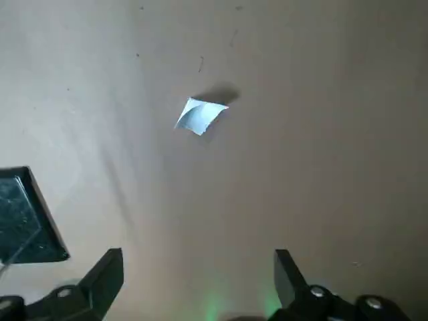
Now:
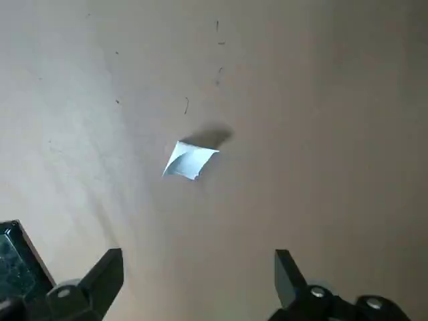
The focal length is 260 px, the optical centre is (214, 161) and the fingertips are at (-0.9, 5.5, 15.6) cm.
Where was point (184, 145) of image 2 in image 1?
[196, 100]
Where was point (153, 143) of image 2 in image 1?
[167, 97]
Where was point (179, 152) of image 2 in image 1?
[191, 105]
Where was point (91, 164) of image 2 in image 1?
[106, 116]
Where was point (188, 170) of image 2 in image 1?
[197, 125]
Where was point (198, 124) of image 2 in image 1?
[209, 83]
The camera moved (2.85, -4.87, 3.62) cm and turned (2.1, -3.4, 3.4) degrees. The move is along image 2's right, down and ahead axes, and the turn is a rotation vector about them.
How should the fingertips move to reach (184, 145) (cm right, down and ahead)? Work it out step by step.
Match in image 1: (196, 100)
Lens distortion: small
Without the rotation = (196, 100) rotated by (-2.1, 3.4, -3.4) degrees = (208, 111)
Parallax in y = 111 - 145 = -34 px
Pixels from centre = 111 - 161 = -50 px
Depth = (focal length × move down - pixels from centre × move ahead) / parallax = (260 × (-4.87) - (-50) × 3.62) / (-34) = (-1266.2 - (-181)) / (-34) = -1085.2 / (-34) = 31.9 cm
Right of the camera = (x - centre x) × depth / focal length = (184 - 214) × 31.9 / 260 = -3.7 cm
Down from the camera = (y - centre y) × depth / focal length = (145 - 161) × 31.9 / 260 = -2.0 cm
From the fingertips = (right, down, depth) - fingertips = (-3.7, -2.0, 31.9) - (-0.9, 5.5, 15.6) = (-2.8, -7.5, 16.3) cm
Would closing now pinch that exact spot? no
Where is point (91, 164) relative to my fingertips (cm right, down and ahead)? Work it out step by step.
Match in image 1: (106, 116)
Lens distortion: small
Without the rotation = (106, 116) rotated by (-2.1, 3.4, -3.4) degrees = (122, 132)
Parallax in y = 132 - 164 = -32 px
Pixels from centre = 132 - 161 = -29 px
Depth = (focal length × move down - pixels from centre × move ahead) / parallax = (260 × (-4.87) - (-29) × 3.62) / (-32) = (-1266.2 - (-104.98)) / (-32) = -1161.22 / (-32) = 36.3 cm
Right of the camera ≈ -17.3 cm
Down from the camera ≈ 0.4 cm
From the fingertips = (right, down, depth) - fingertips = (-17.3, 0.4, 36.3) - (-0.9, 5.5, 15.6) = (-16.4, -5.1, 20.7) cm
Would closing now pinch that exact spot? no
